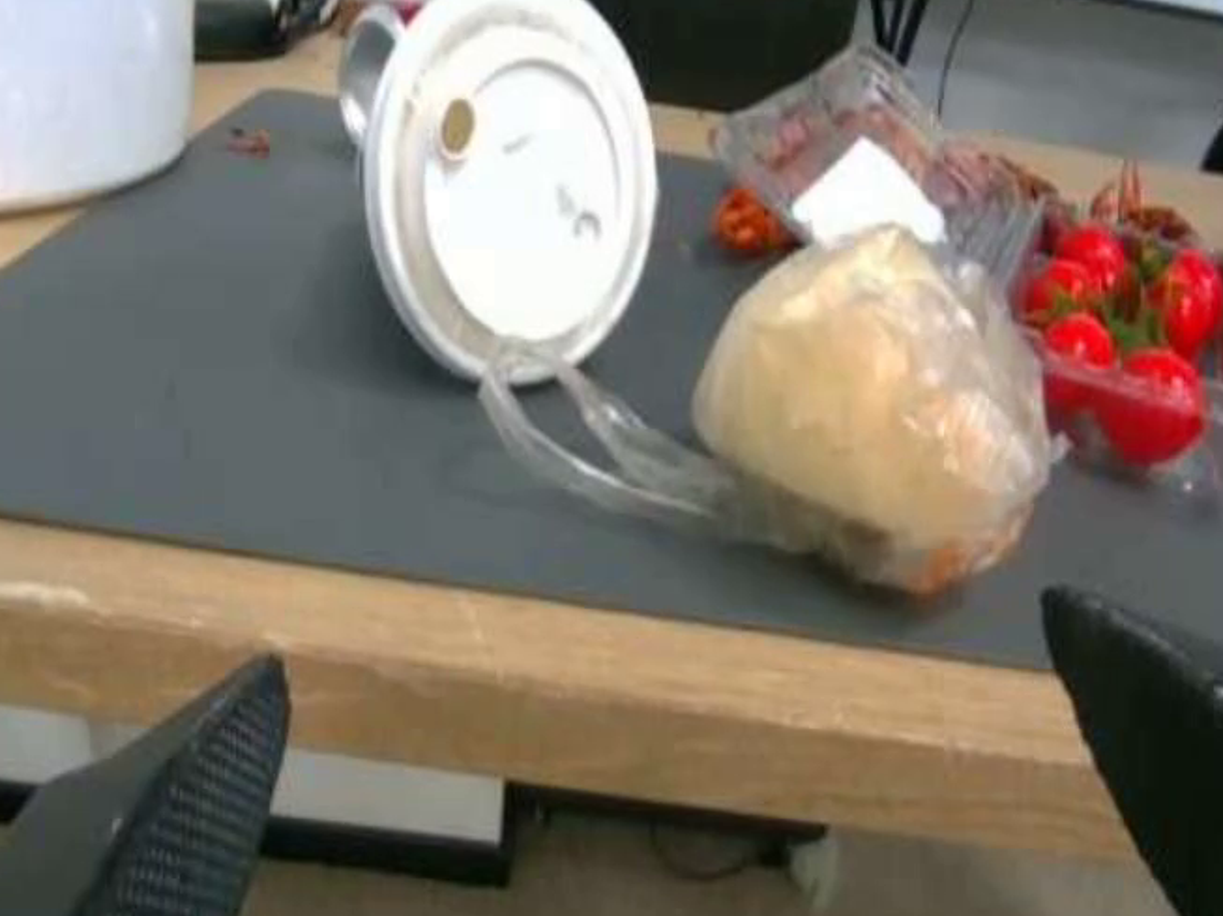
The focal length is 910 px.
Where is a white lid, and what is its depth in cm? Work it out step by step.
Location: (512, 177)
Edges: (365, 190), (652, 149)
Size in the image = sqrt((652 - 365)**2 + (190 - 149)**2) = 290 px
True size ~ 8.7 cm
Distance from the camera = focal length * true size / size in the image = 910 * 8.7 / 290 = 27.3 cm
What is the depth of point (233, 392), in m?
0.264
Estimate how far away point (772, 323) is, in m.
0.212
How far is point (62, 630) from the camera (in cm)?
19.2
